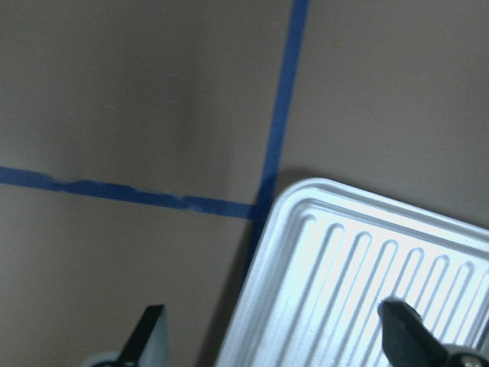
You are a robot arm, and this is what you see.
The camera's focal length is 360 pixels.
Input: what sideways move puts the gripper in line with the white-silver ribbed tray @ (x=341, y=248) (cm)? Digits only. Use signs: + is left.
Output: -5.1
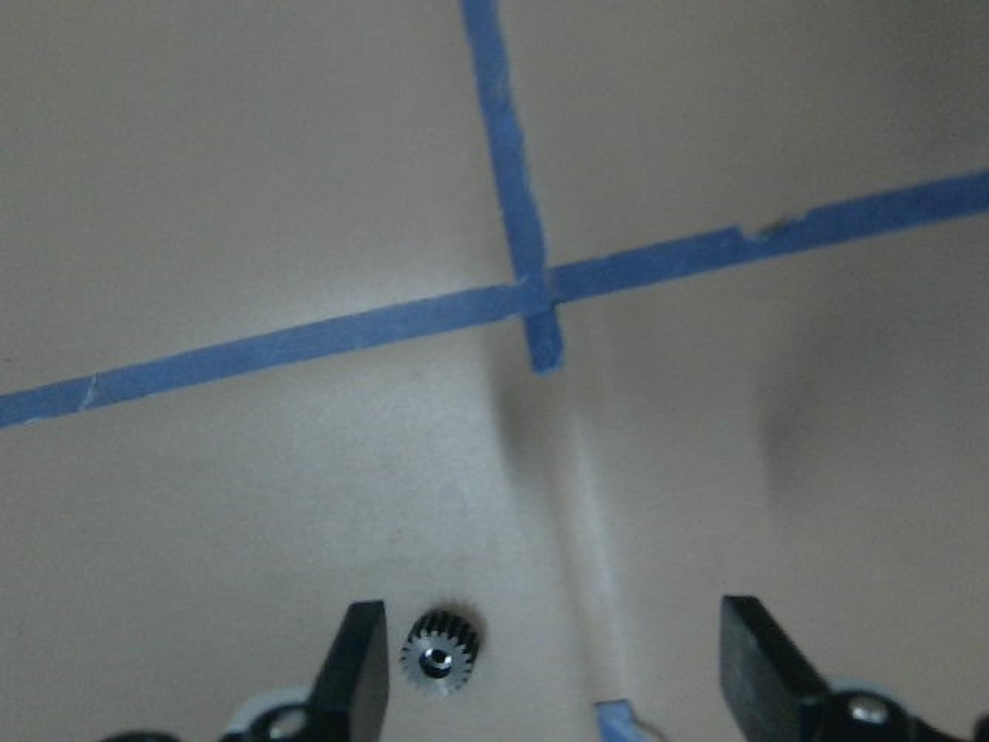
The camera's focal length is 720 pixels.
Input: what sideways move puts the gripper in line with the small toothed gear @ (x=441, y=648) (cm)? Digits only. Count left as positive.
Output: 2.9
